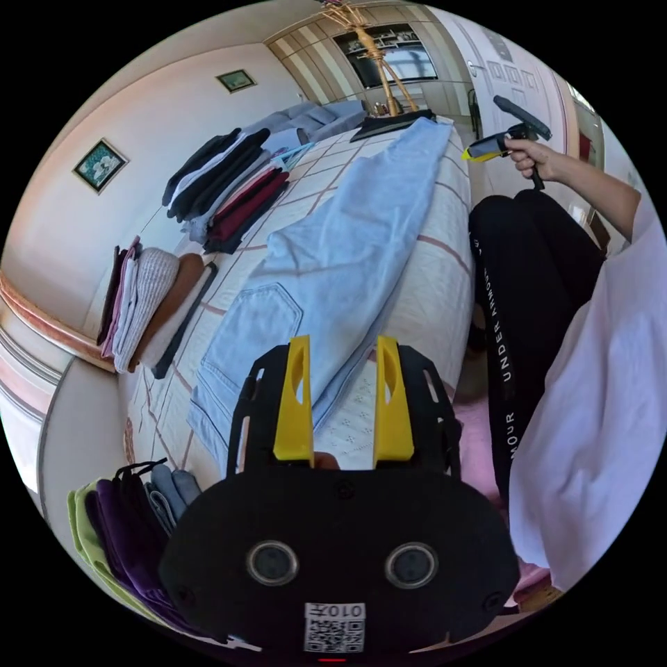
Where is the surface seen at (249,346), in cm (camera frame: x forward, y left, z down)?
(28.4, 13.2, 0.9)

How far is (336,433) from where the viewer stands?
227 mm

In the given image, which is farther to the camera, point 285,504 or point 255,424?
point 255,424

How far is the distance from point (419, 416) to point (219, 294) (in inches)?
23.47

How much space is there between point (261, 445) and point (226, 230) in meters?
0.745

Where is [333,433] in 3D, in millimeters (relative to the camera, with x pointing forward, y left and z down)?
(228, 2, 117)

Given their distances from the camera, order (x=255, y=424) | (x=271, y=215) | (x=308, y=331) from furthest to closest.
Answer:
(x=271, y=215) > (x=308, y=331) > (x=255, y=424)

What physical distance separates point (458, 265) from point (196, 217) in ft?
2.502

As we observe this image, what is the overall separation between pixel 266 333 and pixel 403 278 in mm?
221

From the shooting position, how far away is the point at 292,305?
284 millimetres

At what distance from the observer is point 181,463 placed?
33.8cm

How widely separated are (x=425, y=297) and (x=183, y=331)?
27.29 inches

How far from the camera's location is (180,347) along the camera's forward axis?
0.518 metres

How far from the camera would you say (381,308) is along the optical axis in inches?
9.96

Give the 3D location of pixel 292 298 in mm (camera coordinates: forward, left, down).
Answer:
(289, 66, -65)

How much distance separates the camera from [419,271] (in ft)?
0.890

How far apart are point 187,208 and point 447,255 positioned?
0.723m

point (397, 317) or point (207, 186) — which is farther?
point (207, 186)

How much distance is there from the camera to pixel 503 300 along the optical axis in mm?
258

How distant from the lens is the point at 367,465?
0.653 feet

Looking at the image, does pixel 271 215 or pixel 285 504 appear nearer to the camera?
pixel 285 504

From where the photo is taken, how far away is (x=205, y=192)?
0.419 metres

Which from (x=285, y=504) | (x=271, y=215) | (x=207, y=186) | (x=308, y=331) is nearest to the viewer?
(x=285, y=504)
